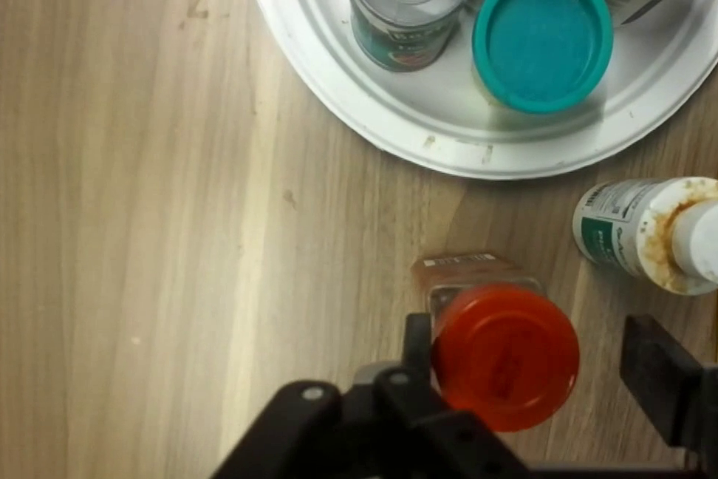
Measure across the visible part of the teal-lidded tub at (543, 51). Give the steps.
Actual size ≈ 5.0 cm
Edges: (473, 57), (610, 57)
Apparent size = 610 - 473 = 137 px
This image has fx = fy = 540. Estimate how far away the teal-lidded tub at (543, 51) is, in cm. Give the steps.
Distance from the camera = focal length * actual size / apparent size = 540 * 5.0 / 137 = 19.7 cm
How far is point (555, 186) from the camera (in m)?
0.258
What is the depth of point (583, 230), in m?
0.242
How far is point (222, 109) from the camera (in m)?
0.247
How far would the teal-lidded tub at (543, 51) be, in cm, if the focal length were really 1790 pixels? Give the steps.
Distance from the camera = focal length * actual size / apparent size = 1790 * 5.0 / 137 = 65.3 cm
